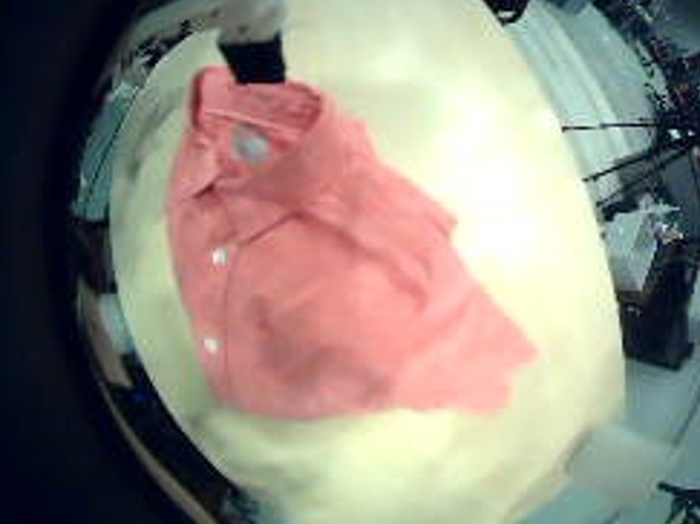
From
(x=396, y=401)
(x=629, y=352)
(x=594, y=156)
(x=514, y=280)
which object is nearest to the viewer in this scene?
(x=396, y=401)

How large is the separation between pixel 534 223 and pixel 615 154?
2131 millimetres

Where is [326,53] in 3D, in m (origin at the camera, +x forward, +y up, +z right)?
(0.212, 0.249, -0.062)

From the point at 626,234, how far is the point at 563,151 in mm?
1067

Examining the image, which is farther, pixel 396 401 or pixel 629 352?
pixel 629 352

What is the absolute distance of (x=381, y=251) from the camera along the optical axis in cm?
19.0

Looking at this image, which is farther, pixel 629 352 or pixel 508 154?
pixel 629 352

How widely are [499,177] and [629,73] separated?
8.954 feet

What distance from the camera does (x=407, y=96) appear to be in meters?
0.203

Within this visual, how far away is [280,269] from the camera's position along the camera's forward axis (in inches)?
7.61

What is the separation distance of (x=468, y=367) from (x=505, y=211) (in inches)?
7.04

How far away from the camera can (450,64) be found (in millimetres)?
194

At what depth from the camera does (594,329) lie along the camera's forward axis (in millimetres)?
185

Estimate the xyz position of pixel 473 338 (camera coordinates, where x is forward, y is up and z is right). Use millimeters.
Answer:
(187, -81, 114)

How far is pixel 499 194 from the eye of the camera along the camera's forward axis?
7.70 inches

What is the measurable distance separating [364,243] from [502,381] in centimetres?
20.3

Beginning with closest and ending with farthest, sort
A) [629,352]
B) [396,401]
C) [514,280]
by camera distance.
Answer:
[396,401] < [514,280] < [629,352]

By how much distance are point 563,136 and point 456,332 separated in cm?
33.0

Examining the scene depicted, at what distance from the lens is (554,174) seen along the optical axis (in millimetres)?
182

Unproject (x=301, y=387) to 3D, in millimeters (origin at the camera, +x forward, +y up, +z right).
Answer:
(180, -101, -48)

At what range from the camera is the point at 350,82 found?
0.688 feet

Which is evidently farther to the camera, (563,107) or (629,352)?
(563,107)

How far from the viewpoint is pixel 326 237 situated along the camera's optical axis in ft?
0.638
